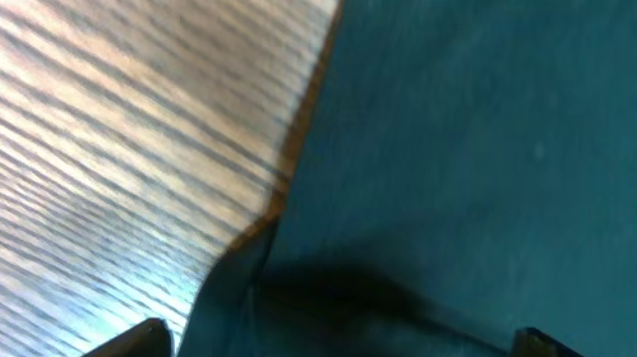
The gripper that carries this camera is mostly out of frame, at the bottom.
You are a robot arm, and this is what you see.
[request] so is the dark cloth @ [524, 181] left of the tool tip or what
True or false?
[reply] False
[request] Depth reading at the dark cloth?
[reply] 0.134 m
